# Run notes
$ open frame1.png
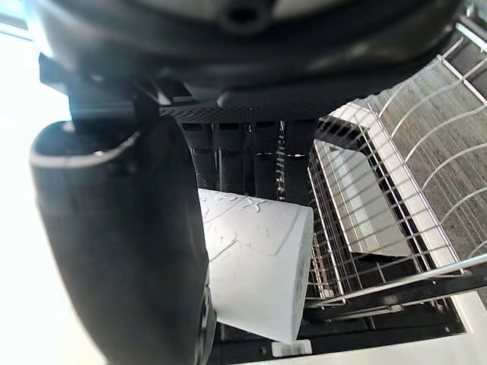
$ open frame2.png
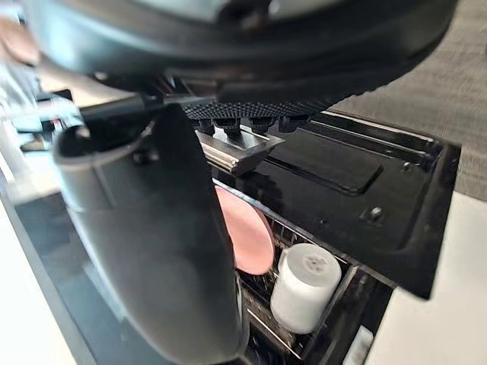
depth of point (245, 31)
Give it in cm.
4.0
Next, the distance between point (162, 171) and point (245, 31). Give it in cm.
3.2
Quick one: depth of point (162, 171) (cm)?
5.2
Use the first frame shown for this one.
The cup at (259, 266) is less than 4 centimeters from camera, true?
nope
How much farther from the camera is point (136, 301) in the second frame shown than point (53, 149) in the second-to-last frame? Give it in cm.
2.1
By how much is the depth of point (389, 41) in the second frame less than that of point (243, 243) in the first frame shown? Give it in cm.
5.4
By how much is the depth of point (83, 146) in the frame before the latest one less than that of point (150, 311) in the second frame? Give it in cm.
2.2
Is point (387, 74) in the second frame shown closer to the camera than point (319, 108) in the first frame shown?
yep
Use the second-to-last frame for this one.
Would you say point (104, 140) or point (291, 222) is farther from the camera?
point (291, 222)
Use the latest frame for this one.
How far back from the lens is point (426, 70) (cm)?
52.5
